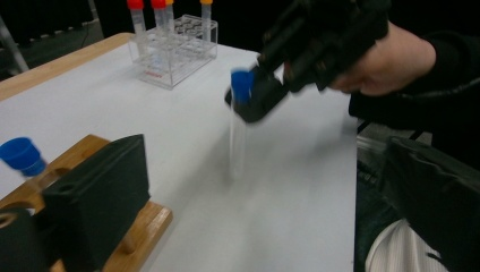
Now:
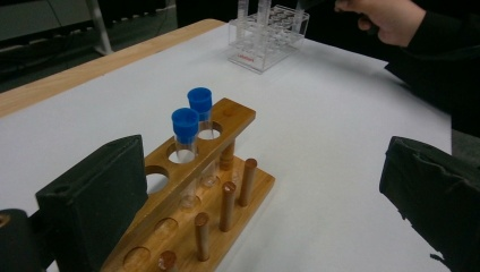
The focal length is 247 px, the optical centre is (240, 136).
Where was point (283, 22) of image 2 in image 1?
[190, 32]
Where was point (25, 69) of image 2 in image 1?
out of view
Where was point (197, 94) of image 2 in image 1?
[13, 147]
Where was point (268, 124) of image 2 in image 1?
[174, 145]
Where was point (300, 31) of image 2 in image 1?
[211, 39]
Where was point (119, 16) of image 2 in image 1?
[38, 33]
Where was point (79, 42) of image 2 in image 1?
out of view
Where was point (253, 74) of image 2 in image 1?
[162, 90]
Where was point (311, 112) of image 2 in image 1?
[222, 125]
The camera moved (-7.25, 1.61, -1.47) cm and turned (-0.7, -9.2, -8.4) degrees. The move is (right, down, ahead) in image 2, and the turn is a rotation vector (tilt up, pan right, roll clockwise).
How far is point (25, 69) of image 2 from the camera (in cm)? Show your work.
In image 1: out of view, so can't triangulate
Depth ≈ 150.6 cm
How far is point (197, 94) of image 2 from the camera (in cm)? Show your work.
In image 1: (13, 147)
Lens distortion: small
Corrected for the turn = (13, 147) rotated by (0.7, 9.2, 8.4) degrees = (78, 116)
Disparity in x = 78 - 197 = -119 px
Pixels from centre = 78 - 240 = -162 px
Depth = (focal length · move right - pixels from centre · move ahead) / disparity = (247 · (-7.25) - (-162) · (-1.47)) / (-119) = (-1790.75 - 238.14) / (-119) = -2028.89 / (-119) = 17.0 cm
